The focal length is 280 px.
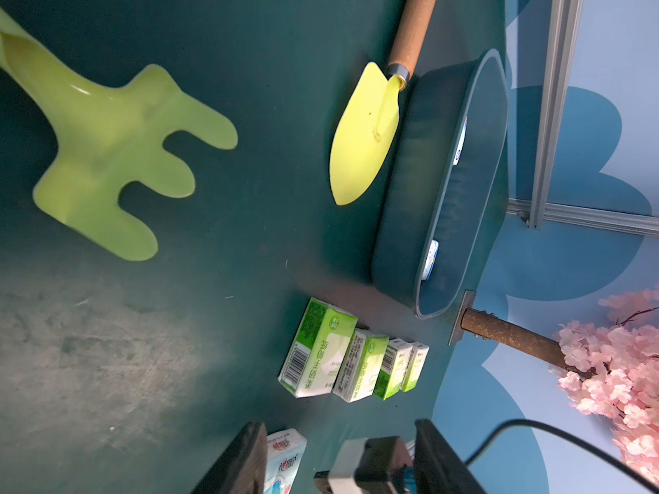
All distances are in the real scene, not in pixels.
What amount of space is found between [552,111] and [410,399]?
0.588 meters

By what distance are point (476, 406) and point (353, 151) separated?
844 millimetres

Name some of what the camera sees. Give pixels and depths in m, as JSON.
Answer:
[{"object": "yellow-green trowel", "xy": [364, 132], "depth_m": 0.229}, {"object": "green plastic rake", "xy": [109, 157], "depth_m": 0.120}, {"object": "box", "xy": [422, 171], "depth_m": 0.255}]

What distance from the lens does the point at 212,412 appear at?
0.193m

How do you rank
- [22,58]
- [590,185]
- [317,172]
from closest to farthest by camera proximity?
[22,58]
[317,172]
[590,185]

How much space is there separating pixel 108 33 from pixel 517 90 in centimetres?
66.5

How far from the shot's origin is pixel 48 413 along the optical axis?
0.127m

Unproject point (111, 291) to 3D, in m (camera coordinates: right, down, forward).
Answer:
(-0.103, 0.020, 0.135)

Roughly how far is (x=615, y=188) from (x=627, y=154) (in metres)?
0.131

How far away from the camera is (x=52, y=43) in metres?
0.106

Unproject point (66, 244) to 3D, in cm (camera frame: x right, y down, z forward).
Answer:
(-10.8, -0.1, 12.0)

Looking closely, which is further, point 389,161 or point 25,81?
point 389,161

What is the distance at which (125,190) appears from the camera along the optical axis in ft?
0.429

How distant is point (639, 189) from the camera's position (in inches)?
25.36

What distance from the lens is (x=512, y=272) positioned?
0.837m

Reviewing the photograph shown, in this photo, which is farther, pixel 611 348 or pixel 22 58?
pixel 611 348

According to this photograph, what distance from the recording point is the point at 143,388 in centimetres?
15.5

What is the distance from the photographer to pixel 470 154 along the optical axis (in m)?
0.358
